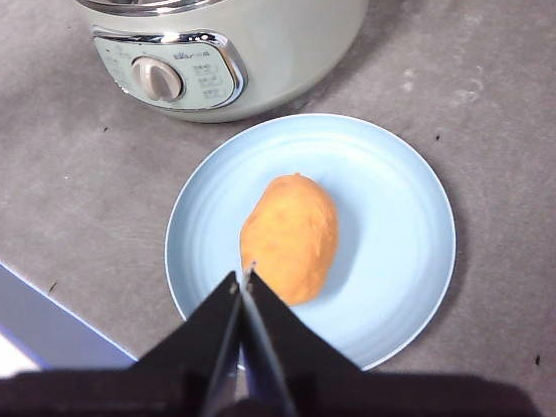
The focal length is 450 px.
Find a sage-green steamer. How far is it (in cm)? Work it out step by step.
Pixel: (295, 46)
Opposite edges: (94, 38), (354, 38)
Size in the image = 354 - 94 = 260 px
Real size: about 20.9 cm
Distance = focal length * real size / size in the image = 450 * 20.9 / 260 = 36.2 cm
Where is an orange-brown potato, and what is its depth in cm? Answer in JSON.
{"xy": [291, 236], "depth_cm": 28.7}
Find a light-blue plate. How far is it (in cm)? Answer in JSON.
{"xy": [396, 207], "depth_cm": 32.9}
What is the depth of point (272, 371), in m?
0.084
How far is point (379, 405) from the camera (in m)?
0.054
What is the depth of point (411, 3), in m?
0.427
